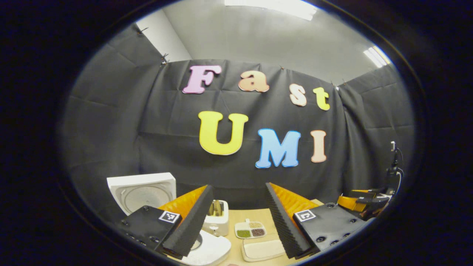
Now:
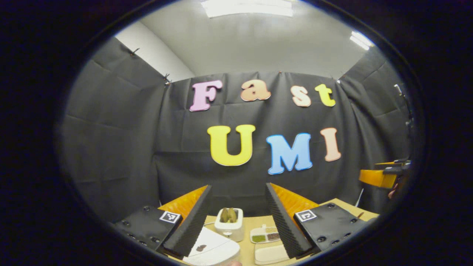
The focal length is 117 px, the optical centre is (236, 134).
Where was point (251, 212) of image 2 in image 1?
[233, 205]
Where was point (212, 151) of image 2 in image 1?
[201, 137]
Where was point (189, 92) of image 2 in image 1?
[185, 73]
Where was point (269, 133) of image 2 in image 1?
[261, 126]
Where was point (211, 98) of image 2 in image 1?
[207, 82]
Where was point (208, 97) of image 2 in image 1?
[204, 81]
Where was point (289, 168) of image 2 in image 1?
[276, 164]
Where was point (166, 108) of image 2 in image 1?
[158, 87]
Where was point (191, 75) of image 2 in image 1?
[190, 57]
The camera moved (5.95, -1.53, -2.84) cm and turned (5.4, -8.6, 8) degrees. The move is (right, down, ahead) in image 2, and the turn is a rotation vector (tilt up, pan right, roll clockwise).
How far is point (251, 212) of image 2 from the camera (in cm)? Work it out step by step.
Same point in image 1: (233, 205)
Lens distortion: too large to triangulate
Depth: about 68.6 cm
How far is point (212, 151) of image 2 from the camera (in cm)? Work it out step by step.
Same point in image 1: (201, 137)
Lens distortion: small
Without the rotation = (201, 137) rotated by (-5.4, 8.6, -8) degrees = (221, 151)
Parallax in x = 221 - 212 = 9 px, too small to triangulate
Depth: about 83.3 cm
